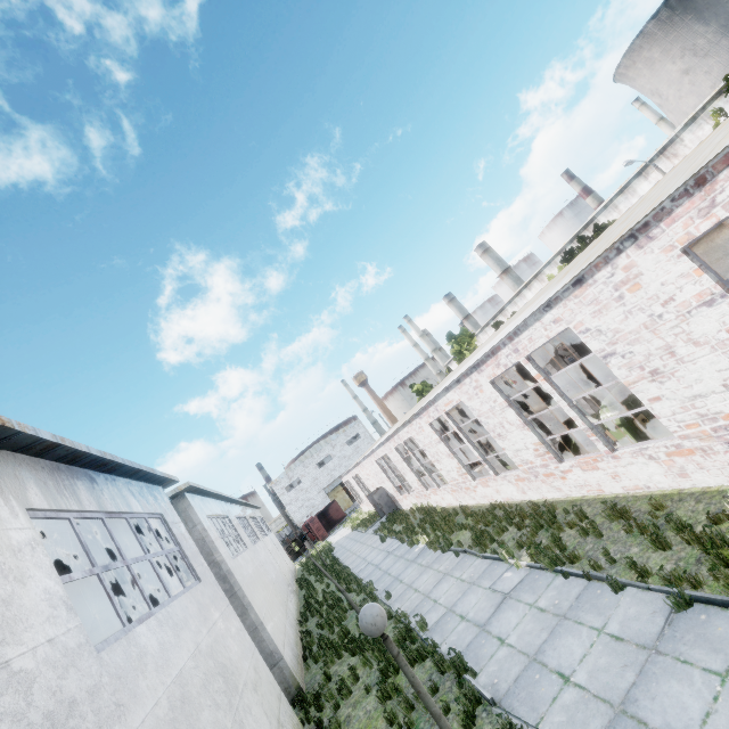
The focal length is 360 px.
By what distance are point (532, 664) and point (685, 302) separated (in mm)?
6985

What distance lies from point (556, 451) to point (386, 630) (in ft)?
26.4

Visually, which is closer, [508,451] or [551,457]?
[551,457]

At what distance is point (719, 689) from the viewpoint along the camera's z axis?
4418 mm

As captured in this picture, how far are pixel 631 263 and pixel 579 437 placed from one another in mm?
9021

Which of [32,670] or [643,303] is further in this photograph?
[643,303]

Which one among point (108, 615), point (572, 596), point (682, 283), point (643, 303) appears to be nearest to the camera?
point (682, 283)

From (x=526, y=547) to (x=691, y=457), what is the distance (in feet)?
15.6

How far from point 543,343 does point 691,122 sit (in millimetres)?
34861

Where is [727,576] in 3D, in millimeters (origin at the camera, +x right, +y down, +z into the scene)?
(5334, 3124, 5359)

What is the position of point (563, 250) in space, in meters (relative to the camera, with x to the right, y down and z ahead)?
(23.40, -13.48, 42.91)

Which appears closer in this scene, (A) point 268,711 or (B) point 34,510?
(B) point 34,510

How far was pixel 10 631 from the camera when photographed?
11.6 ft

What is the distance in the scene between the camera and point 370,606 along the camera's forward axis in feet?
13.2

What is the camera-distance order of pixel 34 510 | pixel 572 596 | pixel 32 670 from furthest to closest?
pixel 572 596
pixel 34 510
pixel 32 670

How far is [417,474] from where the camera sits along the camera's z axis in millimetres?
22047

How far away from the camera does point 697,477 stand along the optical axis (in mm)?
7656

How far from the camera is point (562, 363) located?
13.2 m

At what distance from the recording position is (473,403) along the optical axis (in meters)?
12.9

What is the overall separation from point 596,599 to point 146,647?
7867mm

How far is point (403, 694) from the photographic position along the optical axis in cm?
816

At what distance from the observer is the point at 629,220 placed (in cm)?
751

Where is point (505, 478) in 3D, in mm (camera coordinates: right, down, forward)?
(5358, 4360, 13883)
